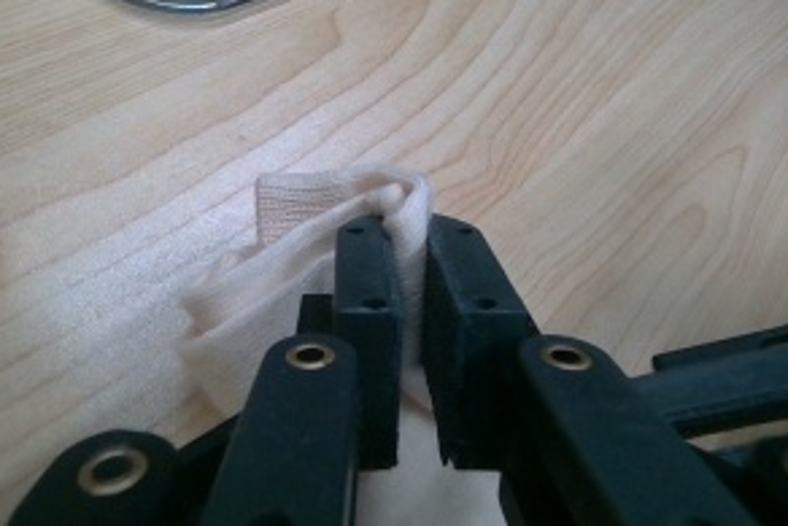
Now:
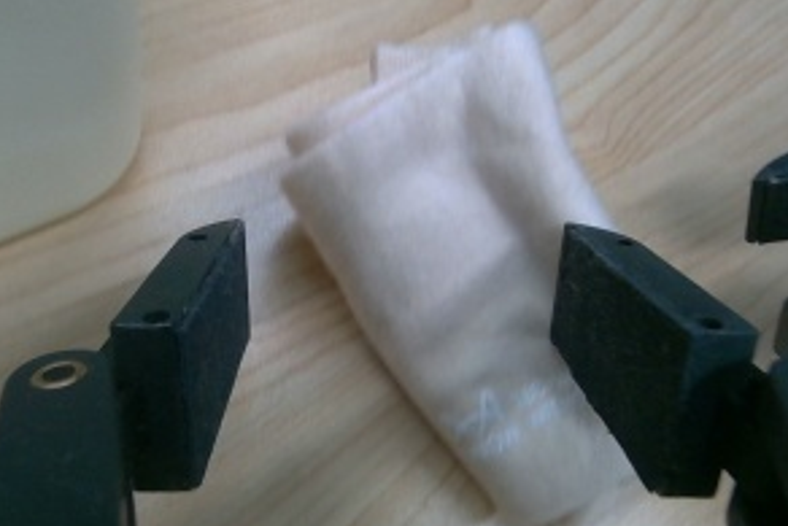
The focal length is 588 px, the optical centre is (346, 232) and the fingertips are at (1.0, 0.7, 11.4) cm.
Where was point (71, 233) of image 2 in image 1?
out of view
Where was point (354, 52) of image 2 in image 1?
[226, 104]
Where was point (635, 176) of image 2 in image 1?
[520, 199]
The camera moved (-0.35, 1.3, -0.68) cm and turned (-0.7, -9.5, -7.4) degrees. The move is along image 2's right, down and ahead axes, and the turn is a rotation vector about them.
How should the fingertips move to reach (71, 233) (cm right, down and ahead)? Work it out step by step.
Same point in image 1: out of view, so can't triangulate
Depth by eye ≈ 12.6 cm
Right of the camera = (x − centre x) × depth ÷ focal length = (71 − 346) × 12.6 ÷ 588 = -5.9 cm
Down from the camera = (y − centre y) × depth ÷ focal length = (233 − 232) × 12.6 ÷ 588 = 0.0 cm
Offset = (right, down, depth) − fingertips = (-5.9, 0.0, 12.6) − (1.0, 0.7, 11.4) = (-6.9, -0.7, 1.2) cm
Between the fingers? no
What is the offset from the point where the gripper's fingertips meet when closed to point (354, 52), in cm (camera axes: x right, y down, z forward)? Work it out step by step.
Same point in image 1: (226, 104)
Lens distortion: small
Corrected for the turn = (226, 104) rotated by (0.7, 9.5, 7.4) degrees = (342, 91)
Shift in y = 91 − 52 = 39 px
Pixels from centre = 91 − 232 = -141 px
Depth = (focal length × move down − pixels from centre × move ahead) ÷ shift = (588 × 1.3 − (-141) × (-0.68)) ÷ 39 = (764.4 − 95.88) ÷ 39 = 668.52 ÷ 39 = 17.1 cm
Right of the camera = (x − centre x) × depth ÷ focal length = (354 − 346) × 17.1 ÷ 588 = 0.2 cm
Down from the camera = (y − centre y) × depth ÷ focal length = (52 − 232) × 17.1 ÷ 588 = -5.2 cm
Offset = (right, down, depth) − fingertips = (0.2, -5.2, 17.1) − (1.0, 0.7, 11.4) = (-0.8, -5.9, 5.7) cm
Between the fingers? no
